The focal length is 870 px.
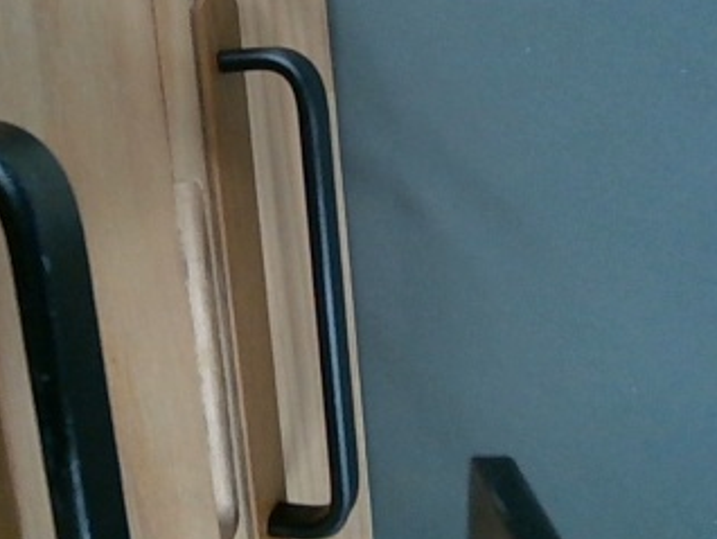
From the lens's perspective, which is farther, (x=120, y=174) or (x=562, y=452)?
(x=562, y=452)

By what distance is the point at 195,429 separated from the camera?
0.861 ft

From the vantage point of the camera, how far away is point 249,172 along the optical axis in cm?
29.5

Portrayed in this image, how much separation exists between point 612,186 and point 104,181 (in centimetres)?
24.2

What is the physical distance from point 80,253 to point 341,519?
0.629ft

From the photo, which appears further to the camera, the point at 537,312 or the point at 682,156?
the point at 537,312

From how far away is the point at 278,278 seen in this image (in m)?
0.321

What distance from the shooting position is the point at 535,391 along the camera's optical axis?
42.1 centimetres

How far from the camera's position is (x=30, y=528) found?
17.1 centimetres

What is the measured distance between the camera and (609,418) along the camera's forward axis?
41.5 cm

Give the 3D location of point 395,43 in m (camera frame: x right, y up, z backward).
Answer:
(0.017, 0.102, -0.387)

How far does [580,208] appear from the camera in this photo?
0.388 meters

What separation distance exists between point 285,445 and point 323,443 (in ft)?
0.118

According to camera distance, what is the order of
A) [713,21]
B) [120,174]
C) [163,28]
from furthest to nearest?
[713,21], [163,28], [120,174]

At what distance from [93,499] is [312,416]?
207 millimetres

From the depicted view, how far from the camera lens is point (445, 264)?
41.4 cm

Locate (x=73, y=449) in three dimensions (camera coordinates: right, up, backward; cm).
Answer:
(-4.6, -2.9, -13.9)
